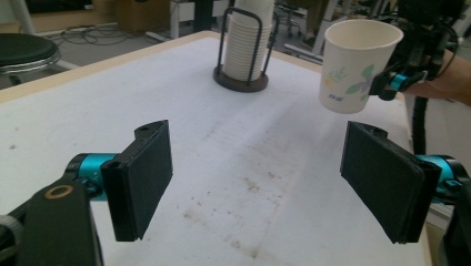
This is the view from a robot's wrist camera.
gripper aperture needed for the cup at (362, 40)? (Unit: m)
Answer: 0.056 m
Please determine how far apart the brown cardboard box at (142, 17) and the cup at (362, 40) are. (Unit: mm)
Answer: 2538 mm
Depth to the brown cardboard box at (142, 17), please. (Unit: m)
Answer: 2.328 m
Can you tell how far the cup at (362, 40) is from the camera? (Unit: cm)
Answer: 25.2 cm
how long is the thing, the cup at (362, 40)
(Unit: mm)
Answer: 97 mm
